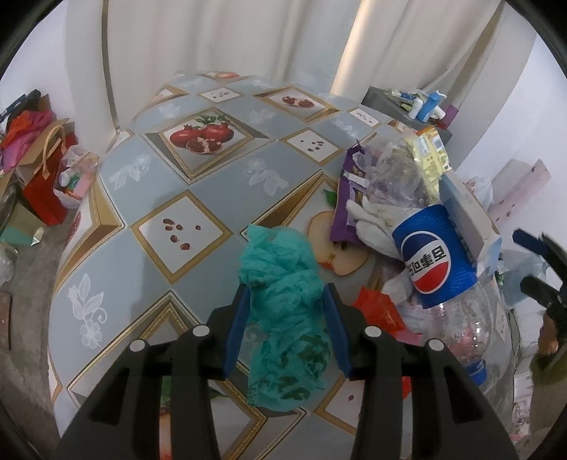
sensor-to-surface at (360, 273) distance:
18.8 cm
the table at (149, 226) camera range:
16.3 cm
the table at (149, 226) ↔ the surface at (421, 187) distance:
28.9 cm
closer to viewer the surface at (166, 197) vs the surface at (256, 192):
the surface at (166, 197)
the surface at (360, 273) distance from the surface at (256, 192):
12.6 cm
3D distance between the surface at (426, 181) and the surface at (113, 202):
34.7 cm
